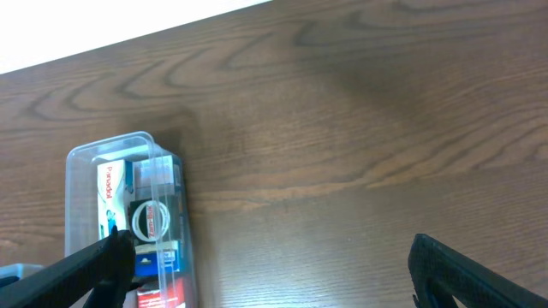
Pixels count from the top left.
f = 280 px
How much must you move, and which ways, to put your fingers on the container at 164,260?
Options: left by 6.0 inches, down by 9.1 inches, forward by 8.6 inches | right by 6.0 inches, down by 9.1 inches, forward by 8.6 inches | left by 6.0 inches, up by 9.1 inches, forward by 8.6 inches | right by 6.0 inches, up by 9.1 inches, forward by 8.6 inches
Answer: left by 6.0 inches, down by 9.1 inches, forward by 8.6 inches
